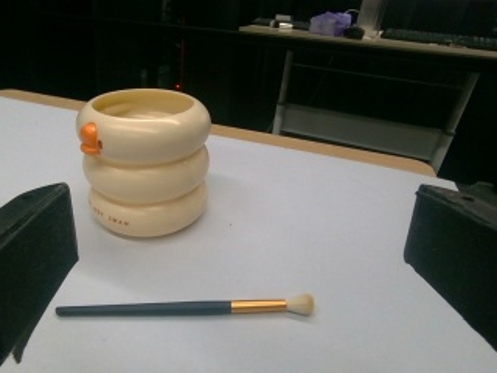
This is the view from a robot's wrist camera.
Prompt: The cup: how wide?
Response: 9.6 cm

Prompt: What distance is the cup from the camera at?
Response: 23.4 cm

